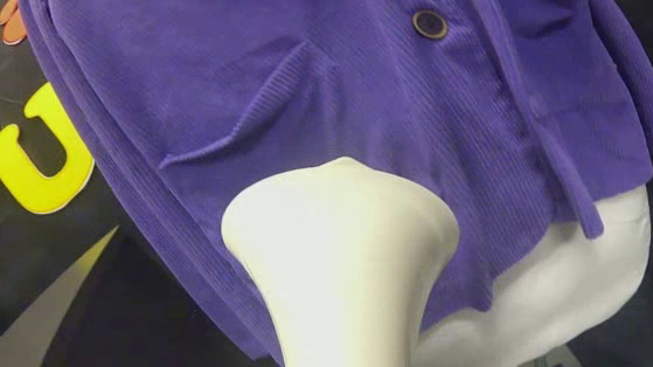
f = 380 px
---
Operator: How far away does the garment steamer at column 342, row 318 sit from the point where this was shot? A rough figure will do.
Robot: about 11 centimeters
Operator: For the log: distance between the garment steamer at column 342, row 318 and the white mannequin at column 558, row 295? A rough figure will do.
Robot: about 25 centimeters
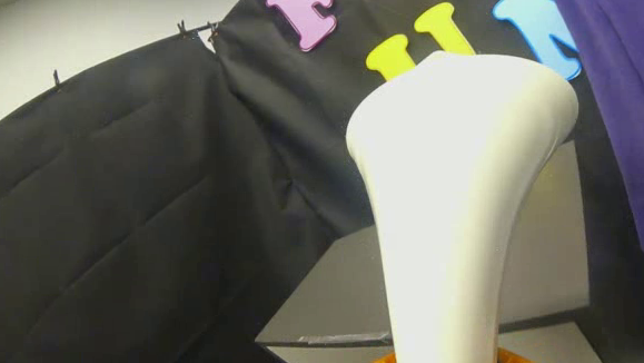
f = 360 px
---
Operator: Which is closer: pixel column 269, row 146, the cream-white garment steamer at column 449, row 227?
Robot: the cream-white garment steamer at column 449, row 227
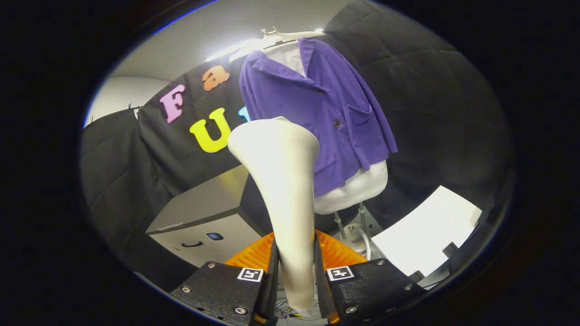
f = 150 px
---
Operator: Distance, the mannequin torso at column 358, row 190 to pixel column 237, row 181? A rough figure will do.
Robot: about 39 centimeters
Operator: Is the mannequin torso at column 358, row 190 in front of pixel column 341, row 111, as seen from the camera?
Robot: no
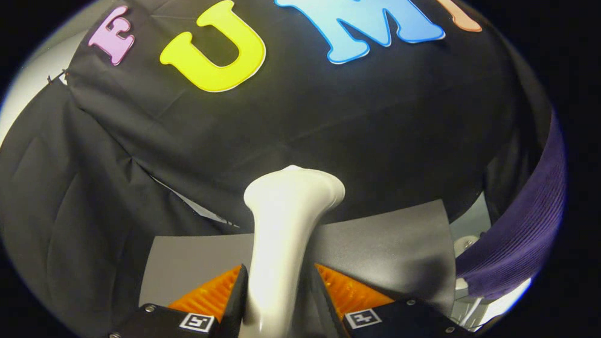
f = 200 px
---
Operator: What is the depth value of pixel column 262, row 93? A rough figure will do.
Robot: about 52 centimeters
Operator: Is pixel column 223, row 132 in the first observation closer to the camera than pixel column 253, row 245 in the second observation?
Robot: yes
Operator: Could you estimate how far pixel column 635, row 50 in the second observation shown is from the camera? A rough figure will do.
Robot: about 24 centimeters
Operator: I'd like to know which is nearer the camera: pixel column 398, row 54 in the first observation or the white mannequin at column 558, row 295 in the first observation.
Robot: pixel column 398, row 54 in the first observation
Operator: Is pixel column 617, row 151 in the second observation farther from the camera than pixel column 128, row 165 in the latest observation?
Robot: no
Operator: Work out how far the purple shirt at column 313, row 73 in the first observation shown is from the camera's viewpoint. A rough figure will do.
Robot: about 24 centimeters
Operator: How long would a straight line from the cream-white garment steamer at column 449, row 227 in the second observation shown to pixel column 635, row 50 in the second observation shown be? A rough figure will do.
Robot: about 33 centimeters
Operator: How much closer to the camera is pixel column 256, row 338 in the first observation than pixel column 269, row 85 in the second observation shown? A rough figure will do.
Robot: 95 centimeters
